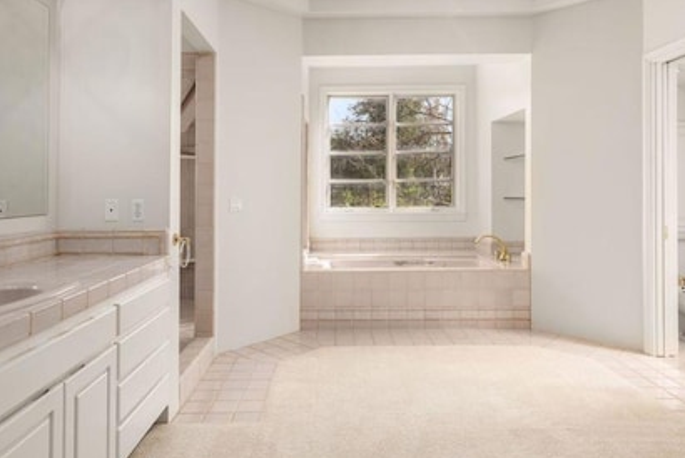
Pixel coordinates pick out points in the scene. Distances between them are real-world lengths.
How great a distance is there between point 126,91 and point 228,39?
1.43m

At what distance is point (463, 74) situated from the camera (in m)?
5.82

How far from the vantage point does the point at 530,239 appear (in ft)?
15.0

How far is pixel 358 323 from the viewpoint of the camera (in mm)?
4597

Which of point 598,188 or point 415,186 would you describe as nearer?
point 598,188

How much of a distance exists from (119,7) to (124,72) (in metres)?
0.32

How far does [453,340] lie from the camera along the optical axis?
14.0ft

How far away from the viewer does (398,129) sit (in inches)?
232

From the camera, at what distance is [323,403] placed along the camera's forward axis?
2.98 m

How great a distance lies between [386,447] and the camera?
2.48 metres

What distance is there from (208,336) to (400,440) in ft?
5.49

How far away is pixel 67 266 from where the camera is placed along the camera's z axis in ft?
7.33

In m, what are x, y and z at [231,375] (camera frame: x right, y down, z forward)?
(-0.70, 0.90, 3.42)

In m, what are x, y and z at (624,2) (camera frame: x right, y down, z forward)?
(2.00, -1.62, 3.87)

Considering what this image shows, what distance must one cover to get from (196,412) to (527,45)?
3.70 metres

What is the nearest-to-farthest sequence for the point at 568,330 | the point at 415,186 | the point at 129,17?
the point at 129,17 → the point at 568,330 → the point at 415,186

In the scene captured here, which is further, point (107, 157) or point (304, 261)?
point (304, 261)

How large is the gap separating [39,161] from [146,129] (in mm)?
507

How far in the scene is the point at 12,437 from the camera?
1.32m

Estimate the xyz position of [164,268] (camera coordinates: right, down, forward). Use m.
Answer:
(-0.86, 0.19, 2.59)

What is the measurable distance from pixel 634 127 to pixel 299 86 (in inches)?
96.7

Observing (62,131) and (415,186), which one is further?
(415,186)

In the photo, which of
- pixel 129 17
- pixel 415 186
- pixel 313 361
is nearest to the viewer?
pixel 129 17
